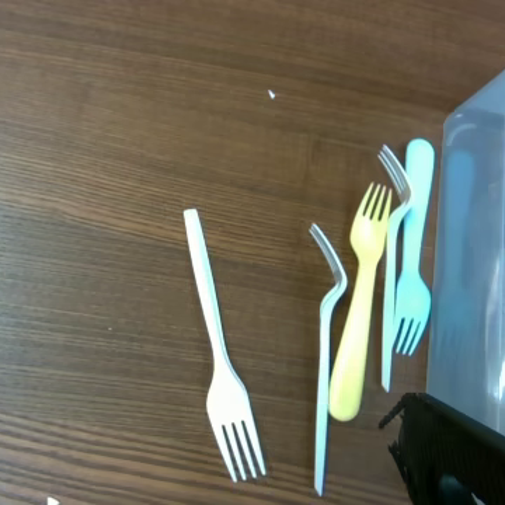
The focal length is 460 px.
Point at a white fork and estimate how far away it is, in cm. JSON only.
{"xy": [230, 414], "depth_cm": 27.7}
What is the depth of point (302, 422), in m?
0.286
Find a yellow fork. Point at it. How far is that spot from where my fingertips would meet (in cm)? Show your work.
Where the fingertips would meet: at (181, 414), depth: about 9.5 cm
Yellow fork: at (371, 222), depth: about 31.7 cm
Ahead = object depth - fingertip depth = 31.7 - 9.5 = 22.2 cm
Right of the fingertips: about 13.0 cm
Down from the fingertips: about -5.6 cm
Straight-line distance = sqrt(ahead^2 + right^2 + down^2) = sqrt(22.2^2 + 13.0^2 + (-5.6)^2) = 26.3 cm
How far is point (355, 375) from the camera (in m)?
0.290
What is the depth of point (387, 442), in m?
0.291
